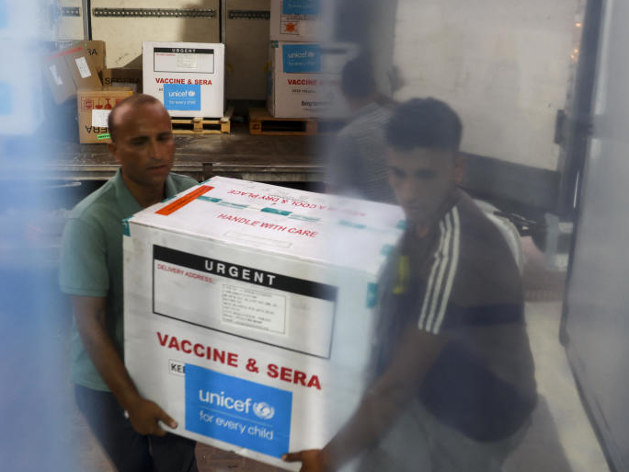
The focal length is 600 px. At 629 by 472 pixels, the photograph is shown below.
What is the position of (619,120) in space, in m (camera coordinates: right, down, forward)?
(0.32, -0.12, 0.64)

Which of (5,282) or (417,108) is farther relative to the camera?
(5,282)

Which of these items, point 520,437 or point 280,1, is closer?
point 520,437

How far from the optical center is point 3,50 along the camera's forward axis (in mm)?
910

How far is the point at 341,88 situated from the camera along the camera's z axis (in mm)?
691

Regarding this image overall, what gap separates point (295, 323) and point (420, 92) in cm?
36

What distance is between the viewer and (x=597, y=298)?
2.27 ft

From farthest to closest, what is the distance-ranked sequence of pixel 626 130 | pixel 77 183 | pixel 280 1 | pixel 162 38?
pixel 162 38, pixel 280 1, pixel 77 183, pixel 626 130

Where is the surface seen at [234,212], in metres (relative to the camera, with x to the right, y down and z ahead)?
(-0.14, -0.04, 1.05)

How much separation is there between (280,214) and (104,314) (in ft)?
2.00

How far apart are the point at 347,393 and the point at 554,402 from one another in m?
0.26

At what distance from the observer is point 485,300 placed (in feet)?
2.19

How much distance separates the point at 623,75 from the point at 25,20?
2.90 ft

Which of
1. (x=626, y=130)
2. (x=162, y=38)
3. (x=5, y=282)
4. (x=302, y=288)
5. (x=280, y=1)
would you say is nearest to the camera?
(x=626, y=130)

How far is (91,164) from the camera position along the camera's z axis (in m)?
3.84

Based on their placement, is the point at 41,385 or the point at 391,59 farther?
the point at 41,385

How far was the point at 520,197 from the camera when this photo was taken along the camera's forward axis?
654 millimetres

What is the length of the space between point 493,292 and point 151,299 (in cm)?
58

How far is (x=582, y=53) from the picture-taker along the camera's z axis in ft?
2.04

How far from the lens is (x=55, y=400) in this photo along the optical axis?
3.85 feet

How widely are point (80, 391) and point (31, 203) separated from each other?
2.35ft

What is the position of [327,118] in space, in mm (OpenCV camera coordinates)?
(16, -140, 717)

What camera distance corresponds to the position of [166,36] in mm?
6021
